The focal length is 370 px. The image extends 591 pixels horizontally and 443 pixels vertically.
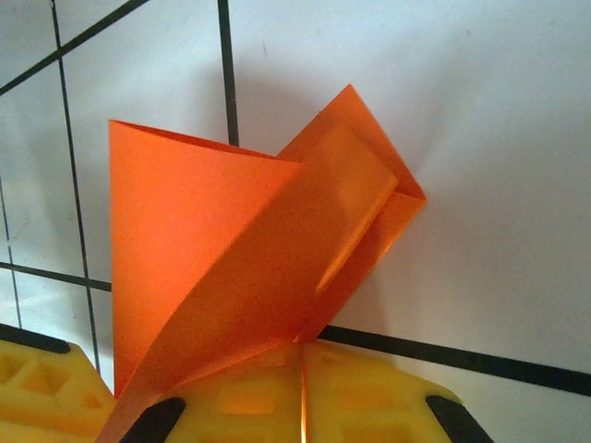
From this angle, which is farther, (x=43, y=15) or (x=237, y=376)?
(x=43, y=15)

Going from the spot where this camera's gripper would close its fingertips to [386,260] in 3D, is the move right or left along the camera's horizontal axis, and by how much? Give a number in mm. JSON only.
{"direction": "right", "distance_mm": 17}

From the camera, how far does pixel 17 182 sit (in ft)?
0.659

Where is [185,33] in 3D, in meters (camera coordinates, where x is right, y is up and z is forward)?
(-0.032, 0.056, 0.106)

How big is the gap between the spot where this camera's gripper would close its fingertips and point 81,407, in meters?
0.062

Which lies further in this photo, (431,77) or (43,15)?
(43,15)

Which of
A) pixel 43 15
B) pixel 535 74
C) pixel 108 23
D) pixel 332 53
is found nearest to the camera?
pixel 535 74

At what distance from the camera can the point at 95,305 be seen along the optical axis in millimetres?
161

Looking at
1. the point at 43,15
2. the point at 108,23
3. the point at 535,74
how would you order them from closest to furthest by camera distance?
the point at 535,74 → the point at 108,23 → the point at 43,15

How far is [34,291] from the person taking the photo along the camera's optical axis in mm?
204

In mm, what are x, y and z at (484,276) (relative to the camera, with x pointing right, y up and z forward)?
(35, -9, 67)

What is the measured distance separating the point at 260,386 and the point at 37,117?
7.04 inches

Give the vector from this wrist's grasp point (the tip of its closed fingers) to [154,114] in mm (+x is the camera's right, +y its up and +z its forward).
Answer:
(-48, 71, 26)

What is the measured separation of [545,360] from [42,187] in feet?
0.690

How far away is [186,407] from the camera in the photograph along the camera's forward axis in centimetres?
6.1

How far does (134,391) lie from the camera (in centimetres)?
7.7

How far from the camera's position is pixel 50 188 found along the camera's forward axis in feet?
0.575

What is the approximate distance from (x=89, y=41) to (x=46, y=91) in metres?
0.045

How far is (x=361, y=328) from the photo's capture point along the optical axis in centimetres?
8.3

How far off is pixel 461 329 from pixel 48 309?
0.208 metres

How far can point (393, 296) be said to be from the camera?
0.255ft

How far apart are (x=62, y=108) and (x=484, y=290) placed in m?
0.176

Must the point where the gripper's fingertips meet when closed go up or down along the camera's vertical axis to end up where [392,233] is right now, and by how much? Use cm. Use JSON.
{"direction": "up", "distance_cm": 3.3}

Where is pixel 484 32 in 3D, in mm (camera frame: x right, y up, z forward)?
(33, 33, 62)

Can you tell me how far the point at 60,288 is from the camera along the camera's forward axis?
18.2cm

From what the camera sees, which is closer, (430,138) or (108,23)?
(430,138)
